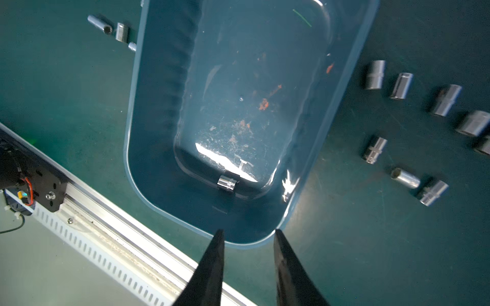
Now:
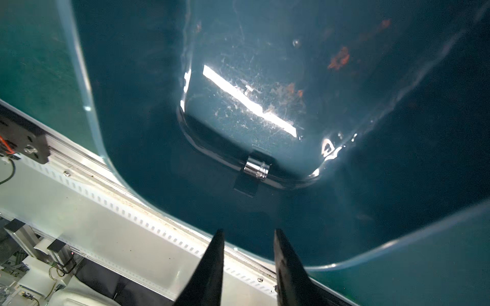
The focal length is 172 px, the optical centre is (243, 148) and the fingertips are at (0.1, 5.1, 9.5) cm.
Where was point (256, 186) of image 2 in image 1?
[227, 198]
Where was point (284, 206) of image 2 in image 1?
[247, 211]
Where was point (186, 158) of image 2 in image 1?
[176, 177]
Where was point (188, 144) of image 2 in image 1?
[179, 169]
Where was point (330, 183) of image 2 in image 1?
[279, 185]
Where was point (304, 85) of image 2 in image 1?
[249, 120]
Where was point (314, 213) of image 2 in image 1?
[268, 209]
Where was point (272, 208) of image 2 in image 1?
[239, 214]
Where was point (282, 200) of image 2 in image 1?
[246, 208]
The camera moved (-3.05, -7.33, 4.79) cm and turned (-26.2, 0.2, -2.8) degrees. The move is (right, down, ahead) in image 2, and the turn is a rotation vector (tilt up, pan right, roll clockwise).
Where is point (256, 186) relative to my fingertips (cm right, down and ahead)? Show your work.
In image 1: (227, 198)
Lens distortion: small
Corrected for the turn = (227, 198) rotated by (26.2, -0.2, 2.8) degrees = (226, 117)
Parallax in y = 117 − 186 = -69 px
Pixels from centre = 117 − 148 = -31 px
Depth = (focal length × move down − pixels from centre × move ahead) ÷ parallax = (172 × (-7.33) − (-31) × 4.79) ÷ (-69) = (-1260.76 − (-148.49)) ÷ (-69) = -1112.27 ÷ (-69) = 16.1 cm
Right of the camera ≈ 1.2 cm
Down from the camera ≈ 3.3 cm
From the fingertips = (right, down, depth) − fingertips = (1.2, 3.3, 16.1) − (0.1, 5.1, 9.5) = (1.1, -1.8, 6.6) cm
Is that point where the fingertips would close? no
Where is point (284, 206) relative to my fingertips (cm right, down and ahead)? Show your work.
In image 1: (247, 211)
Lens distortion: small
Corrected for the turn = (247, 211) rotated by (26.2, -0.2, 2.8) degrees = (245, 130)
Parallax in y = 130 − 206 = -76 px
Pixels from centre = 130 − 148 = -18 px
Depth = (focal length × move down − pixels from centre × move ahead) ÷ parallax = (172 × (-7.33) − (-18) × 4.79) ÷ (-76) = (-1260.76 − (-86.22)) ÷ (-76) = -1174.54 ÷ (-76) = 15.5 cm
Right of the camera ≈ 3.7 cm
Down from the camera ≈ 4.8 cm
From the fingertips = (right, down, depth) − fingertips = (3.7, 4.8, 15.5) − (0.1, 5.1, 9.5) = (3.6, -0.3, 6.0) cm
Is that point where the fingertips would close? no
